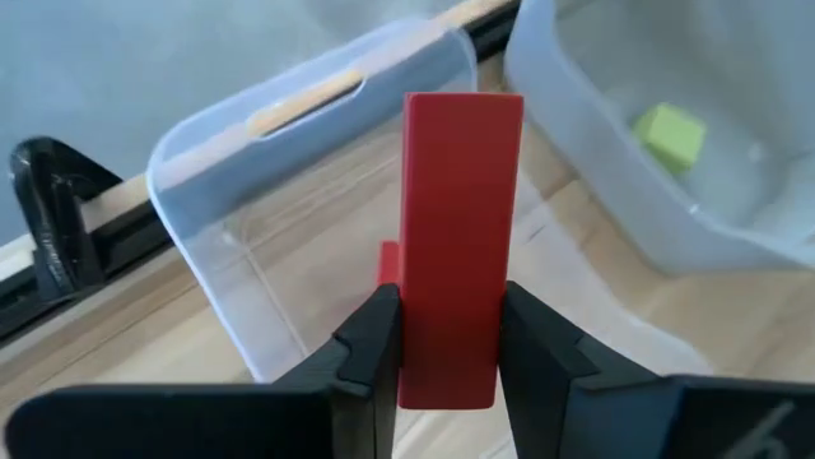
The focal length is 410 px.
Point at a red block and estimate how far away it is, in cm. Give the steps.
Position in the image: (462, 126)
Edge pixels: (451, 408), (464, 94)
Apparent size = √((464 - 451)² + (408 - 94)²) = 314 px
Real size ≈ 7.3 cm
Distance from the camera = focal length · real size / apparent size = 410 · 7.3 / 314 = 9.5 cm
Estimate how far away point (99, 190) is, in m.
0.210
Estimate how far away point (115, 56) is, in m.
0.906
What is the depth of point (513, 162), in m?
0.089
